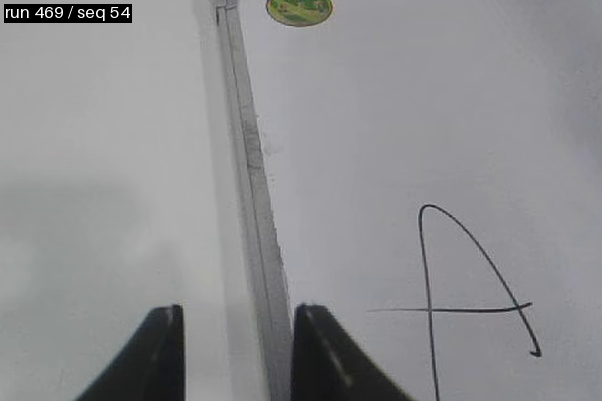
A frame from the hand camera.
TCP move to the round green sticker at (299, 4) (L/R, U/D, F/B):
2.2 inches right / 1.3 inches up / 17.4 inches forward
